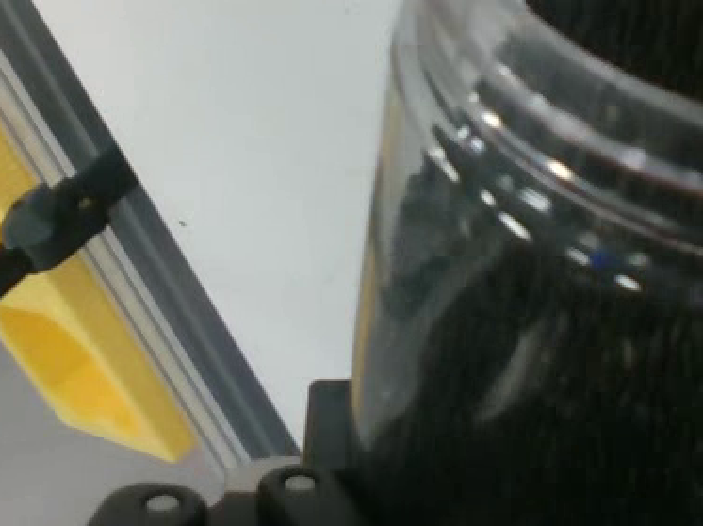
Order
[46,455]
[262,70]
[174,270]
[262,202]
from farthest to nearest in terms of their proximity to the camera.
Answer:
[46,455] → [174,270] → [262,202] → [262,70]

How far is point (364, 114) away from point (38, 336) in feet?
1.672

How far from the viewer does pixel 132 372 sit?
0.752 meters

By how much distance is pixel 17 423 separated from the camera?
135.2 cm

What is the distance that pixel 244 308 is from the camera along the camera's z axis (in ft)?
1.750

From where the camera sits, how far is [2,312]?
80.6cm

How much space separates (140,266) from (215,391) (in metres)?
0.102

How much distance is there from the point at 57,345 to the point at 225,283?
1.148ft

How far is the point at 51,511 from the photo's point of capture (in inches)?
47.23

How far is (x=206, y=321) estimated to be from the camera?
722 millimetres

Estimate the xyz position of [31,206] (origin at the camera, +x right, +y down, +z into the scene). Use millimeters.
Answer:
(-148, -26, 522)

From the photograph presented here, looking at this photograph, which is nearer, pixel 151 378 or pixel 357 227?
pixel 357 227

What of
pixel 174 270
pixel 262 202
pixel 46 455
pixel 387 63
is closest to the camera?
pixel 387 63

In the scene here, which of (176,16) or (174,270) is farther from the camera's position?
(174,270)

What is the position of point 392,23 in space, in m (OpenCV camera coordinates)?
(0.013, -0.074, 0.348)

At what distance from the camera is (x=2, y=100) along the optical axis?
0.644 m

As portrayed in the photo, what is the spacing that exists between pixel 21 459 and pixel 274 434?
2.069ft

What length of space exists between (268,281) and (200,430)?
30.0 centimetres

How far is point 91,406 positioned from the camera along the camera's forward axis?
841 millimetres

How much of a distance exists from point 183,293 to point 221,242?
8.33 inches

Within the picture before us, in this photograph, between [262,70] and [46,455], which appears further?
[46,455]

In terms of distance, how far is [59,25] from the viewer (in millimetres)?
466

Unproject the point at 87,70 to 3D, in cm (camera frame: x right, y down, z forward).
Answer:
(-11.1, -8.1, 47.6)
